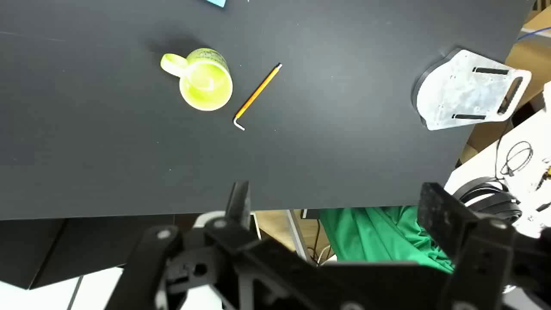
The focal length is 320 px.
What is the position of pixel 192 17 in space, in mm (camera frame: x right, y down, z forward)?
(-149, -246, 559)

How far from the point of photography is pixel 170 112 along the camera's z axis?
0.64 m

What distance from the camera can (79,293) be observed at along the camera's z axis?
1105mm

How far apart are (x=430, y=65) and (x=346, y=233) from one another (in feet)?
1.96

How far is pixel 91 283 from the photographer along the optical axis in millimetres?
1120

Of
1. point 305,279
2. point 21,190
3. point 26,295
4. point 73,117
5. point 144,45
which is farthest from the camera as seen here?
point 26,295

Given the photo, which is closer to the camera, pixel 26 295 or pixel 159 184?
pixel 159 184

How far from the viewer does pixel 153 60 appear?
1.911ft

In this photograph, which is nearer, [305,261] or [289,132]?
[305,261]

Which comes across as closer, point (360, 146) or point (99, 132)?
point (99, 132)

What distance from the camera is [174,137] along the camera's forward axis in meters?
0.67

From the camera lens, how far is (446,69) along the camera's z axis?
27.62 inches

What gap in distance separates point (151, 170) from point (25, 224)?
71.0 cm

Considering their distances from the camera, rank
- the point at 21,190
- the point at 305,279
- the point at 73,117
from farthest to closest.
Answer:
the point at 21,190 → the point at 73,117 → the point at 305,279

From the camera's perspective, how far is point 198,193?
76.2 cm

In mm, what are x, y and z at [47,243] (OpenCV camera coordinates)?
(-770, 291, 1061)

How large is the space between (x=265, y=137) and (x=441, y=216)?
590 millimetres

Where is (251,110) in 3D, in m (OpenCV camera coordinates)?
(-0.054, -0.098, 0.675)

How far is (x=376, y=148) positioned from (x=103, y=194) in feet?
2.16

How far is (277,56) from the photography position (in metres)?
0.62

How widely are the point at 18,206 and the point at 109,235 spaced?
51.2 cm

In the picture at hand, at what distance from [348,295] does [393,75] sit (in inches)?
27.85

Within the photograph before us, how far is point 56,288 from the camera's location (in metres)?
1.06
